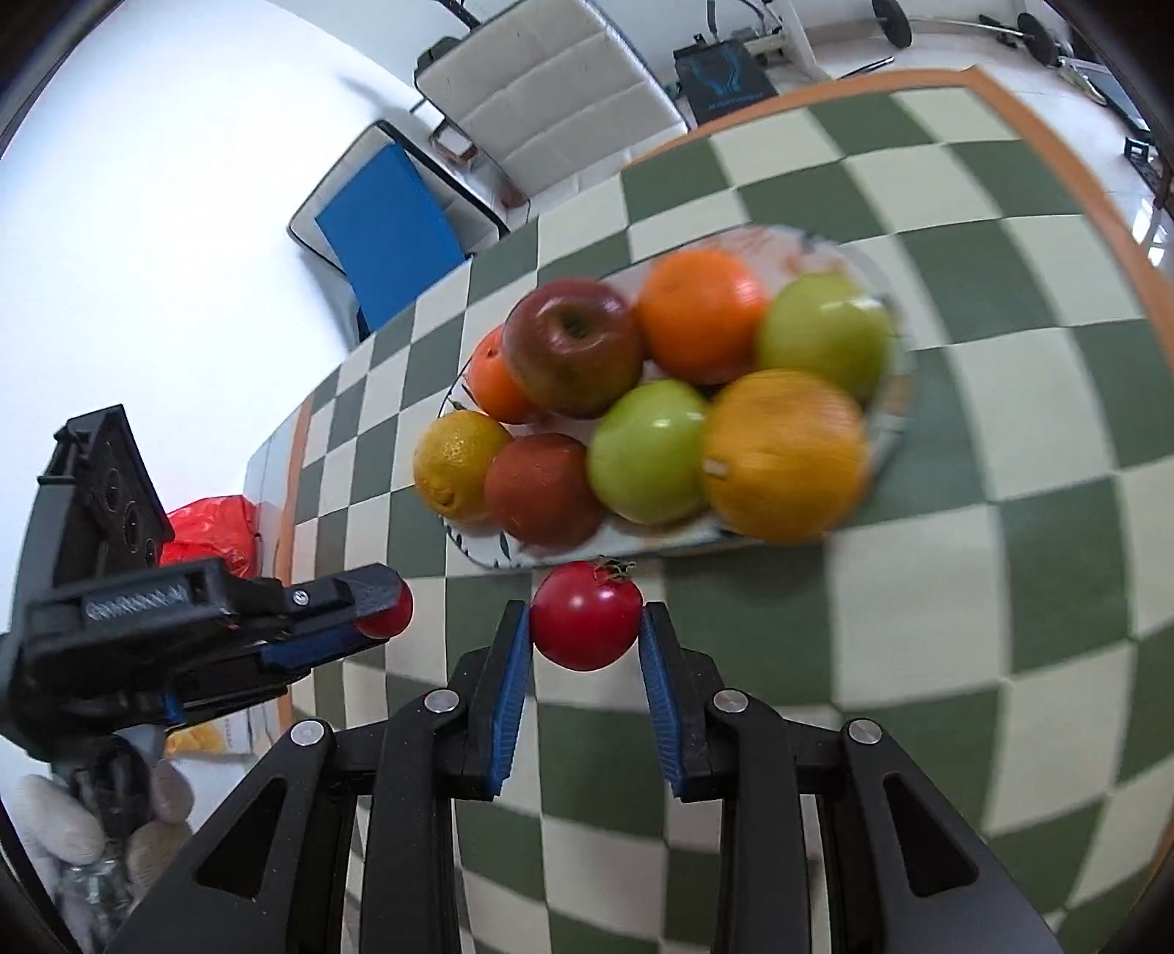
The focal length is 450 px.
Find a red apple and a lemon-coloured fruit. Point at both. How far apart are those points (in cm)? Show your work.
Red apple: at (571, 348), depth ≈ 16.9 cm
Lemon-coloured fruit: at (458, 464), depth ≈ 22.1 cm
Difference in the image plane ≈ 7.1 cm
Depth difference = 22.1 - 16.9 = 5.2 cm
Total distance = √(difference in the image plane² + depth difference²) = √(7.1² + 5.2²) = 8.8 cm
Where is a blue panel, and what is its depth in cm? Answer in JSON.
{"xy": [384, 219], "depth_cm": 76.2}
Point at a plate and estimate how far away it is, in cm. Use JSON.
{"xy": [501, 562], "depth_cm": 23.6}
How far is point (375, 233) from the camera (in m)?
0.784
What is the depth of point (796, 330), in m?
0.141
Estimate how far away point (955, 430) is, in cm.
14.5
